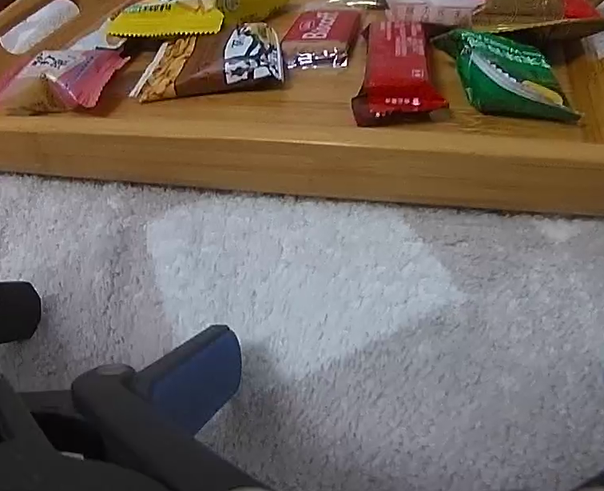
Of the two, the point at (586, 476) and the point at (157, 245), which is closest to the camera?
When the point at (586, 476) and the point at (157, 245) are compared by distance to the camera, the closer is the point at (586, 476).
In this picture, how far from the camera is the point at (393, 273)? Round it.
The point at (393, 273) has a depth from the camera of 18cm.
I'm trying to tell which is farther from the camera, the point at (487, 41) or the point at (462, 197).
As for the point at (487, 41) and the point at (462, 197), the farther away is the point at (487, 41).
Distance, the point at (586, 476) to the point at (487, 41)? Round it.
As the crow flies, the point at (586, 476) to the point at (487, 41) is 17cm.
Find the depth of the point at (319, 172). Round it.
Relative to the camera, the point at (319, 172) sits at a depth of 20cm.
